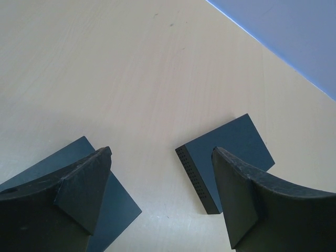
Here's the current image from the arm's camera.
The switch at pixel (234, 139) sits 32.0cm from the camera.
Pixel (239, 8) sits 49.6cm from the camera.
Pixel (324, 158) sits 48.9cm from the camera.
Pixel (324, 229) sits 4.7cm from the camera.
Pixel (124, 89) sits 28.2cm from the camera.
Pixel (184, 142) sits 30.0cm from the camera.
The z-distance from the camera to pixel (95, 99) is 25.6cm.
